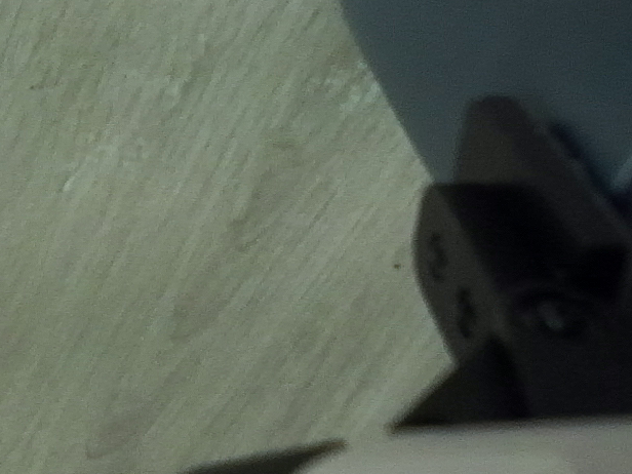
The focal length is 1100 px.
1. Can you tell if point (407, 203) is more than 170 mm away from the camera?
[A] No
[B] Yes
[B]
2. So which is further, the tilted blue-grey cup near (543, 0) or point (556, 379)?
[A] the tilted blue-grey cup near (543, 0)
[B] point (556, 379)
[A]
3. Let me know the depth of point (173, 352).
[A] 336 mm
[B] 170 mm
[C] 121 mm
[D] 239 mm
[A]
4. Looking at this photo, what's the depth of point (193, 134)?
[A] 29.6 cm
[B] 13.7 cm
[A]
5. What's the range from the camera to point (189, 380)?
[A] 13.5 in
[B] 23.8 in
[A]
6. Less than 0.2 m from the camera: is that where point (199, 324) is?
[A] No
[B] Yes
[A]
